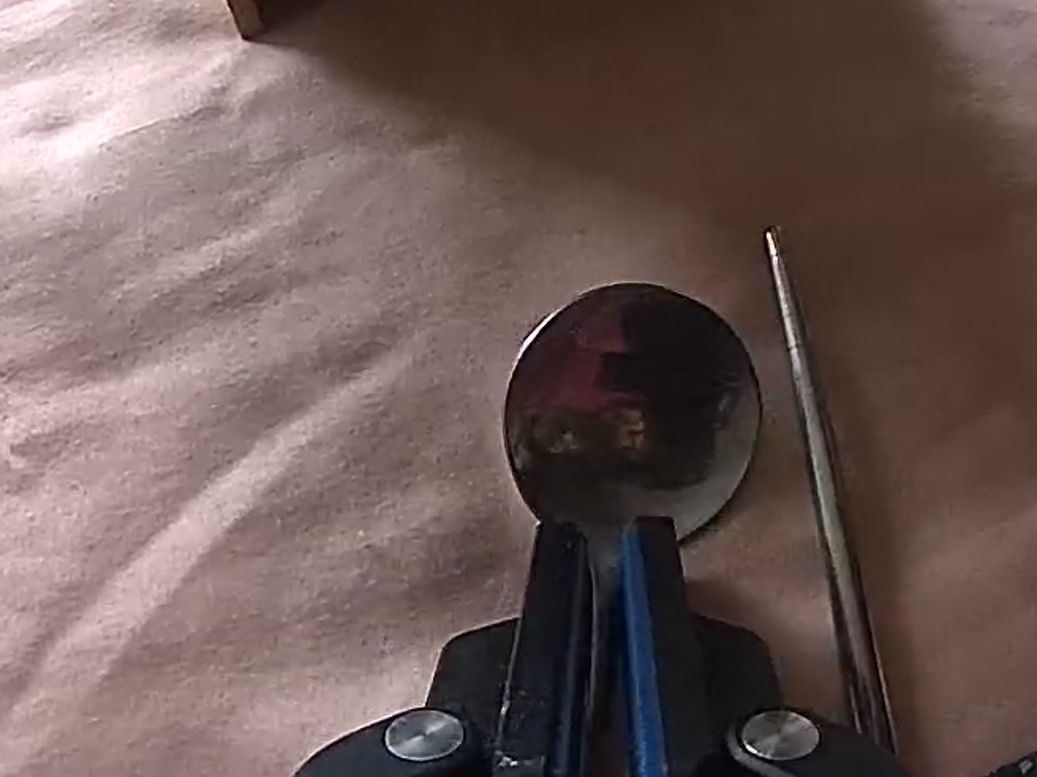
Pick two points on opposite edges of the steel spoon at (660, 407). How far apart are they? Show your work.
Real size ≈ 3.5 cm
Edge pixels: (506, 453), (756, 379)
Size in the image = √((756 − 506)² + (453 − 379)²) = 261 px
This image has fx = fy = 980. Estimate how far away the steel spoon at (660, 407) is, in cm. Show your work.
Depth = focal length × real size / size in the image = 980 × 3.5 / 261 = 13.1 cm
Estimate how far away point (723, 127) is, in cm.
16.2
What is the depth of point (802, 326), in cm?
14.2
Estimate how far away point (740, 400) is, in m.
0.13
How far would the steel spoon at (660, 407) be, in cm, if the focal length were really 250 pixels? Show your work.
Depth = focal length × real size / size in the image = 250 × 3.5 / 261 = 3.4 cm
